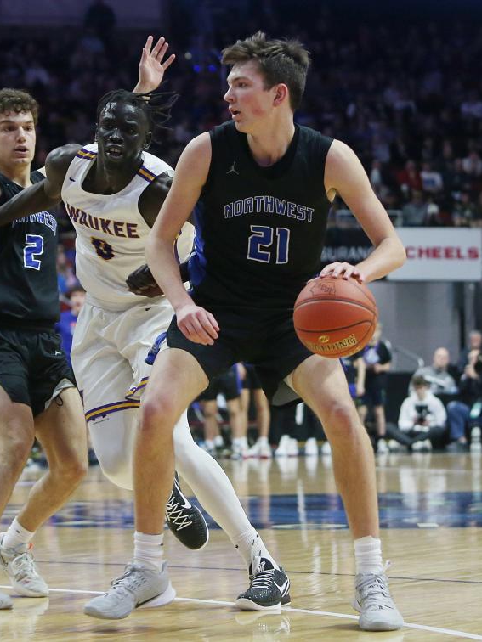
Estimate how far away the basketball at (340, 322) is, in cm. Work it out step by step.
Edge pixels: (292, 317), (378, 317)
True span ≈ 28.0 cm
Span in pixels = 378 − 292 = 86 px
Focal length ≈ 1240 px
Depth = focal length × true span ÷ span in pixels = 1240 × 28.0 ÷ 86 = 403.7 cm
